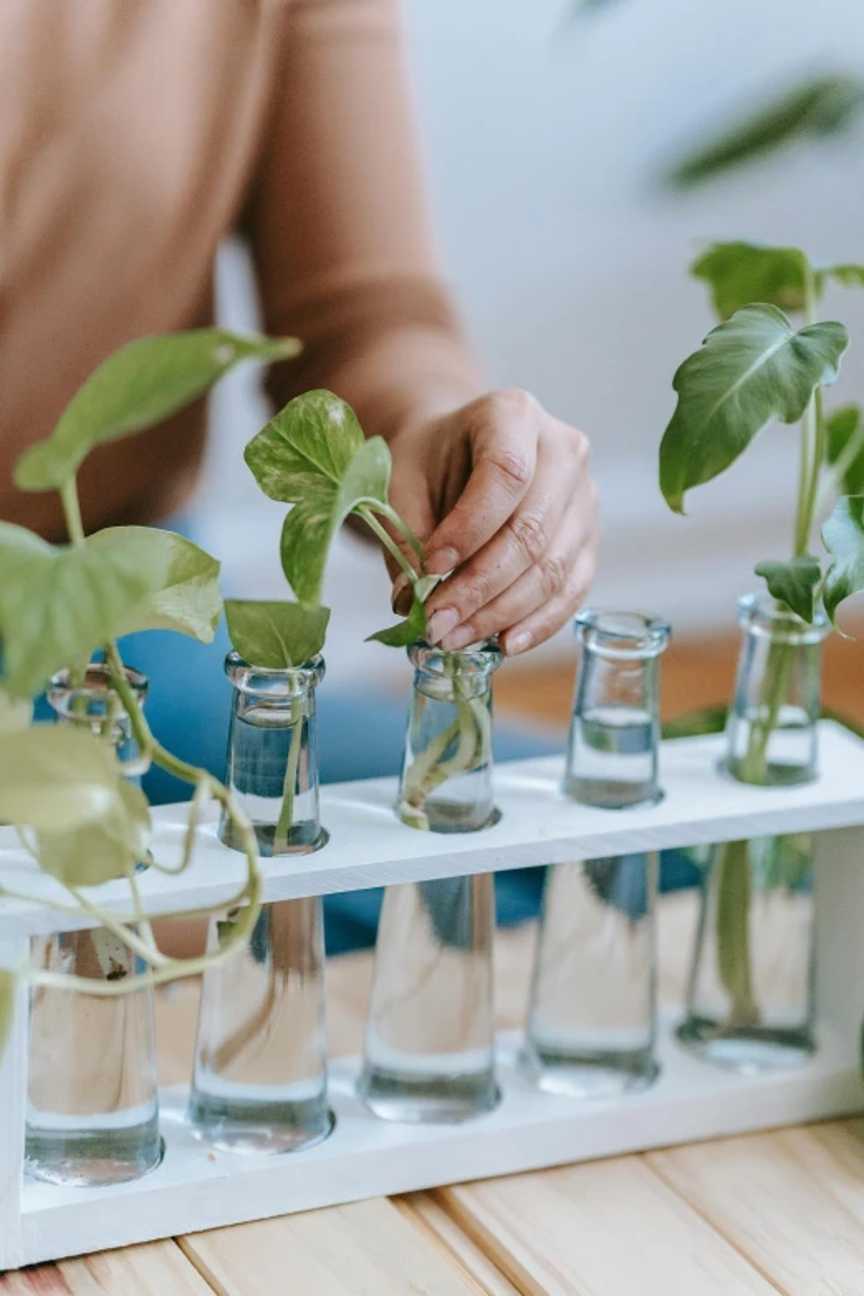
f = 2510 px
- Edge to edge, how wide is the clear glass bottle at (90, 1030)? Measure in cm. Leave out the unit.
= 3.7
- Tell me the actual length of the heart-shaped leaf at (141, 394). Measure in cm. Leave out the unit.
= 7.9
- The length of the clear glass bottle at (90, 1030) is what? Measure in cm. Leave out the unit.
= 16.1
